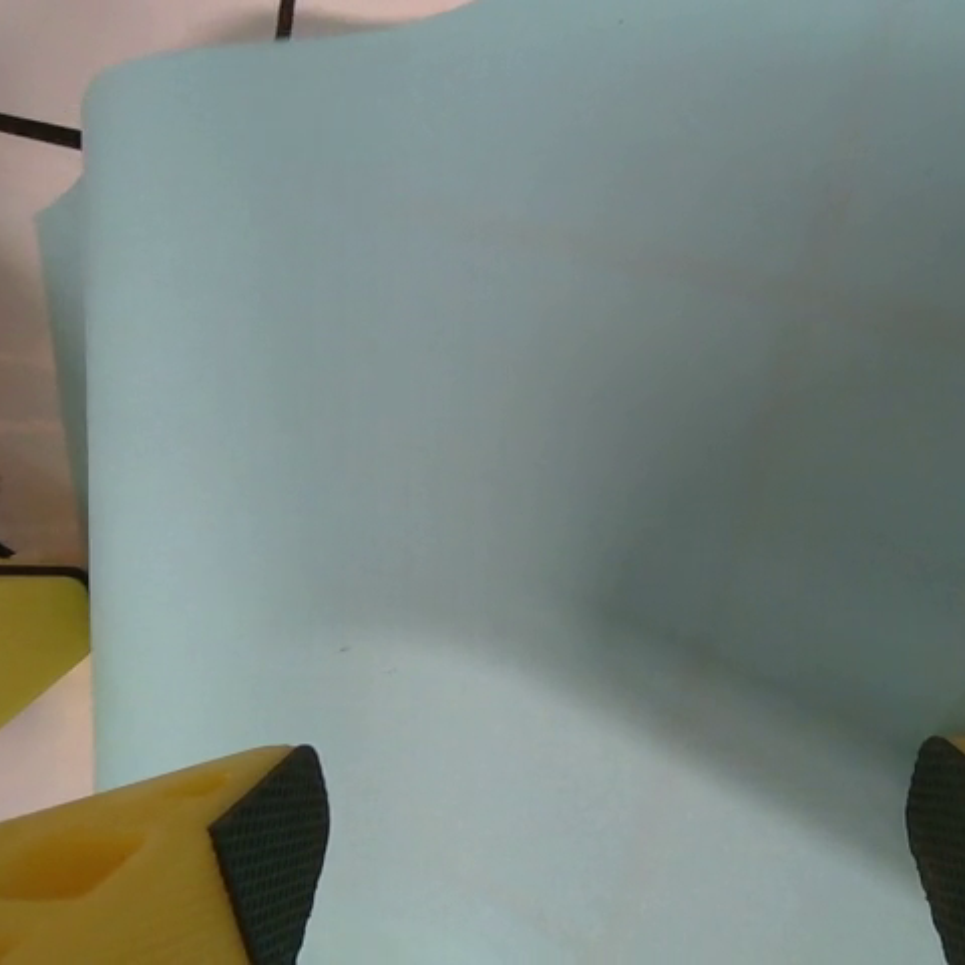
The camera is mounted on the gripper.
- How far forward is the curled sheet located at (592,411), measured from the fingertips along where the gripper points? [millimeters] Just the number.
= 36
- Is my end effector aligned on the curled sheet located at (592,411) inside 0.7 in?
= No
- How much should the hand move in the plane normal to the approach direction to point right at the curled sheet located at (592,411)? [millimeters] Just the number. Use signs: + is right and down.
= (-4, -33)
